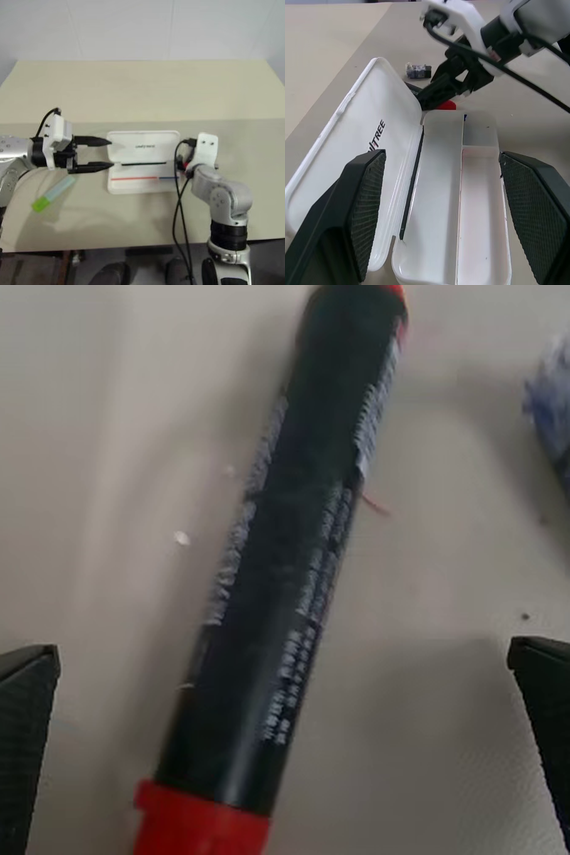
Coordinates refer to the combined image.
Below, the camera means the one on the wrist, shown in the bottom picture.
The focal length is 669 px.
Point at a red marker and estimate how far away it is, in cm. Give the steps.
Pixel: (285, 579)
Edges: (201, 629), (313, 660)
Span in pixels = sqrt((313 - 201)^2 + (660 - 629)^2) = 116 px
Physical span ≈ 1.7 cm
Distance = focal length * physical span / span in pixels = 669 * 1.7 / 116 = 9.8 cm
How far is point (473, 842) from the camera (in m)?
0.095
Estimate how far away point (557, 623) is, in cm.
10.6
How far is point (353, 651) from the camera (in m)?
0.107
